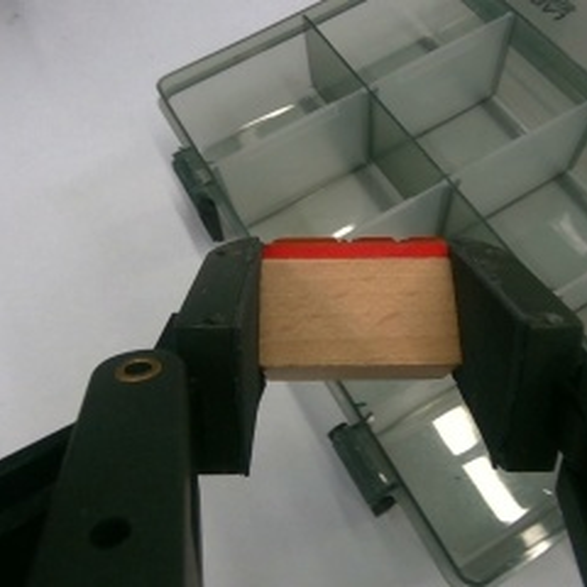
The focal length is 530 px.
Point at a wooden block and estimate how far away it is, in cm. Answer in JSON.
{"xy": [358, 316], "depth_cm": 9.6}
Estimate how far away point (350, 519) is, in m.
0.17
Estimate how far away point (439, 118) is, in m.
0.23
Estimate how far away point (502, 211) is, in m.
0.21
